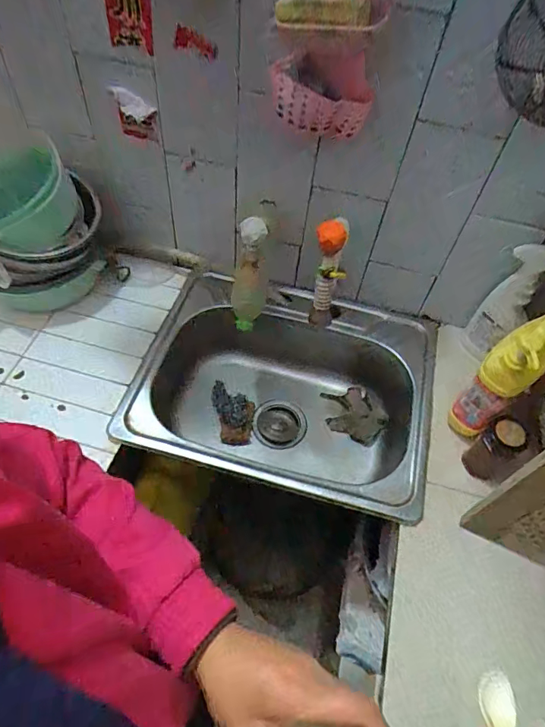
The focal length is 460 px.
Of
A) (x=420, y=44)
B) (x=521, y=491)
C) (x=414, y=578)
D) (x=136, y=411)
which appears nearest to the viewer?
(x=521, y=491)

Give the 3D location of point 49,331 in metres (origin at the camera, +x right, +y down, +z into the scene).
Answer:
(-0.403, -0.058, 0.838)

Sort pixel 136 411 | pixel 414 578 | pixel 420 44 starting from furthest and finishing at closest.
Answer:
pixel 136 411, pixel 414 578, pixel 420 44

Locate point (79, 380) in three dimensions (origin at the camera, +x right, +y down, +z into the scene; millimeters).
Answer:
(-330, 29, 791)

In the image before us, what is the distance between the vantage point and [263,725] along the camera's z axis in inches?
12.47

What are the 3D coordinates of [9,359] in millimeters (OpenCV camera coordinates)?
(-452, -7, 797)

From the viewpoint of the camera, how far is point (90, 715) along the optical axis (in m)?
0.218

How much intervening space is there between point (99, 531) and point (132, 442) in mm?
378

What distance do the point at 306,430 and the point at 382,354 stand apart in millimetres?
213

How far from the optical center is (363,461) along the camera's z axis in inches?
34.76

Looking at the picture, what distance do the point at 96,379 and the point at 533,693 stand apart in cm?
77.0

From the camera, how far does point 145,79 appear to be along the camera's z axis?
618 millimetres

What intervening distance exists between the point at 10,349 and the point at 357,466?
65.8 centimetres

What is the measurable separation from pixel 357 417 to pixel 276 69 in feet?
2.013

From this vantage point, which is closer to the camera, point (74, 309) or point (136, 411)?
point (136, 411)

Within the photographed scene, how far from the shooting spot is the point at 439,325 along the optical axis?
0.892 metres

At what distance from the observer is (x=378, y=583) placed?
830 millimetres

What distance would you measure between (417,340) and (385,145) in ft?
1.202

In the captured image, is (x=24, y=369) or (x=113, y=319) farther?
(x=113, y=319)

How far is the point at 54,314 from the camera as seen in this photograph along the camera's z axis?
84.9cm

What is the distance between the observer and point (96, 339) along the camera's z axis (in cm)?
84.6

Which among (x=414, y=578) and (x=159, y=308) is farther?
(x=159, y=308)

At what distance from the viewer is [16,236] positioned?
700mm
